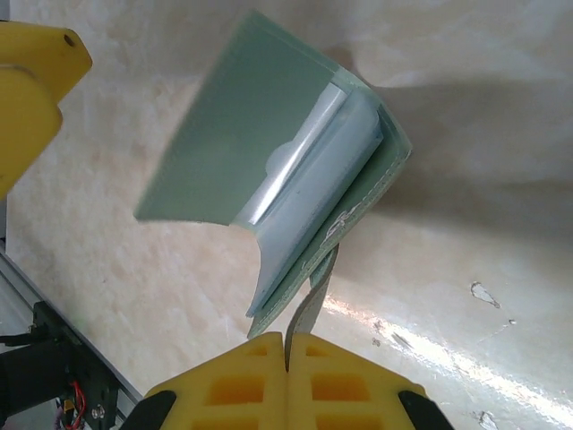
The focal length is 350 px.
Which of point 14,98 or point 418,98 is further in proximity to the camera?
point 418,98

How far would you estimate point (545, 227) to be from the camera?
5.07 inches

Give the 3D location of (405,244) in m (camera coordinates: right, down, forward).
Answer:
(0.054, 0.012, 0.161)

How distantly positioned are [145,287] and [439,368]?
236mm

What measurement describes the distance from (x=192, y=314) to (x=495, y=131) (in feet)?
0.726

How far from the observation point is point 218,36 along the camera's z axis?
0.227 m

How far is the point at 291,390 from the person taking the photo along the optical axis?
0.210ft

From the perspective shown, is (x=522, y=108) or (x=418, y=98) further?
(x=418, y=98)

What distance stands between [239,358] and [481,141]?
12.5cm

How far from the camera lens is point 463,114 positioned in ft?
0.470

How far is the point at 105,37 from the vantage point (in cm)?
31.6

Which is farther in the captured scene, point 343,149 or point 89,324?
point 89,324

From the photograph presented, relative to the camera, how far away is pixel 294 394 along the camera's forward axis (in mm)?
63

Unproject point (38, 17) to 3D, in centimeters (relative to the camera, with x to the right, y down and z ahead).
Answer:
(-29.0, -23.4, 40.6)

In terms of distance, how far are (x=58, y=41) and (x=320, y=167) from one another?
118 millimetres

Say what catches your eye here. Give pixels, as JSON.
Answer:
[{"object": "holder", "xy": [243, 144]}]

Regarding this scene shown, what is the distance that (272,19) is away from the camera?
20.0 centimetres

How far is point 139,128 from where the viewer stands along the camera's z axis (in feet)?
0.953
